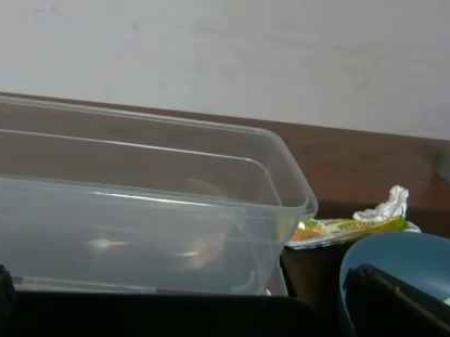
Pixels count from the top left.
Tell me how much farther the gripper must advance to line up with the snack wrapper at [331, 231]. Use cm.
22.0 cm

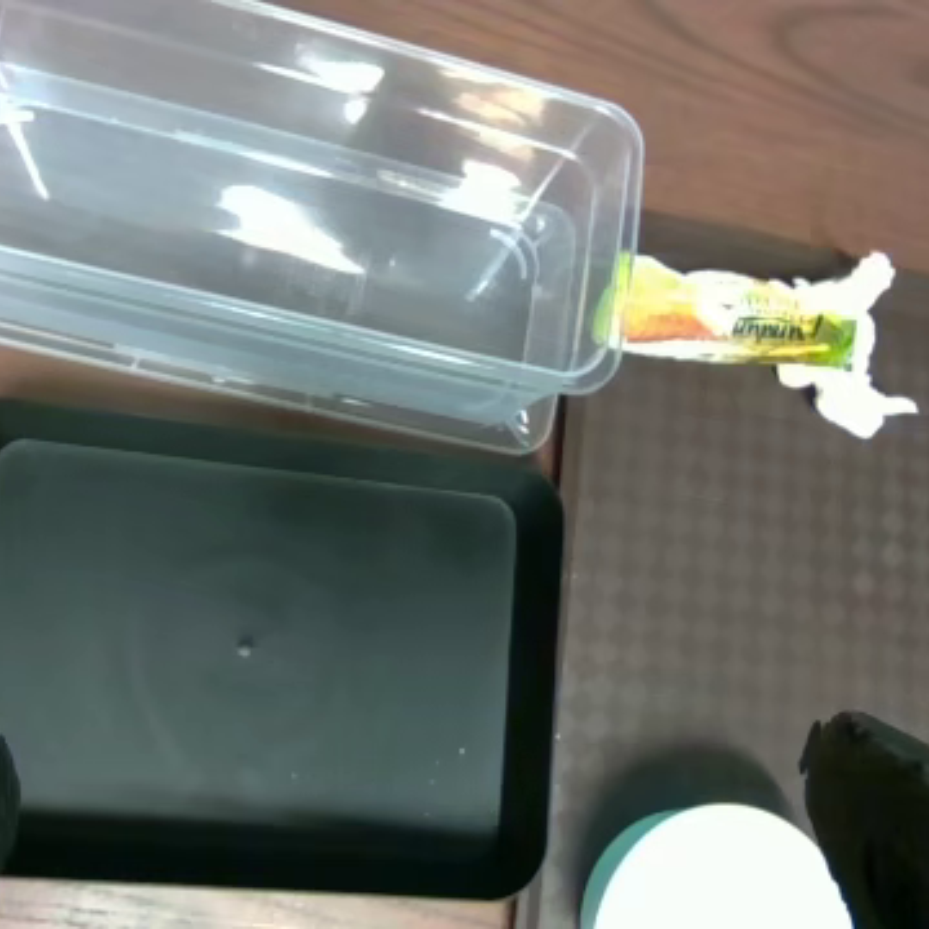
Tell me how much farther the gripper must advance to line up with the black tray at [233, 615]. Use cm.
24.3 cm

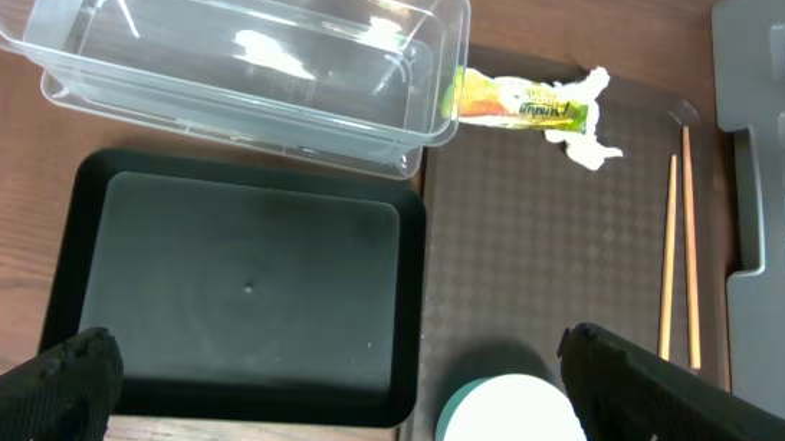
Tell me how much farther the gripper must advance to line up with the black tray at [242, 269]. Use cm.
24.3 cm

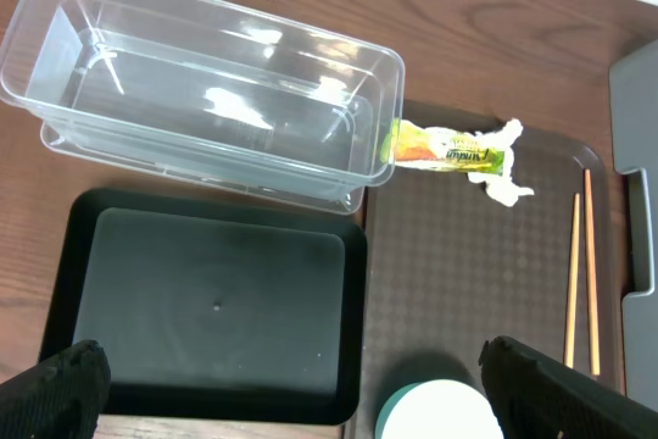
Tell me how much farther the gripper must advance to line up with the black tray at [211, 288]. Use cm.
24.4 cm

